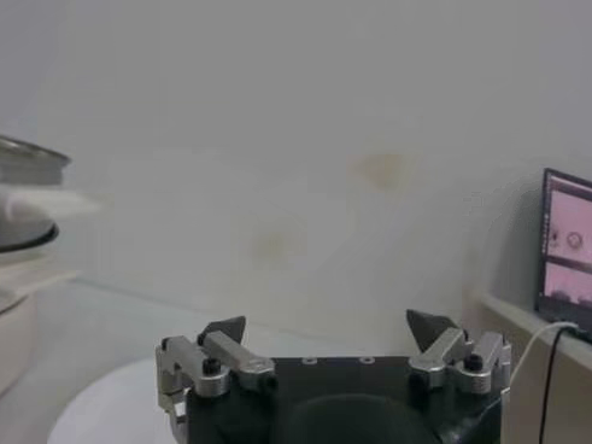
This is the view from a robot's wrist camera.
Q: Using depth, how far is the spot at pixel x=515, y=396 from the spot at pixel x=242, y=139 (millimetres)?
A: about 579 mm
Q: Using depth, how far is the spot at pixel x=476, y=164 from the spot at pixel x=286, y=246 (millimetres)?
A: about 374 mm
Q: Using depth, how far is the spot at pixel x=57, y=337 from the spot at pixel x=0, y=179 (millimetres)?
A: about 273 mm
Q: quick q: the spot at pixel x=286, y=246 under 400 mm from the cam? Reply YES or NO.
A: NO
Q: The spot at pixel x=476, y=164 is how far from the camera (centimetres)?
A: about 70.8 cm
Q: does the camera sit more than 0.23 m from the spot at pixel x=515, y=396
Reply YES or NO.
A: YES
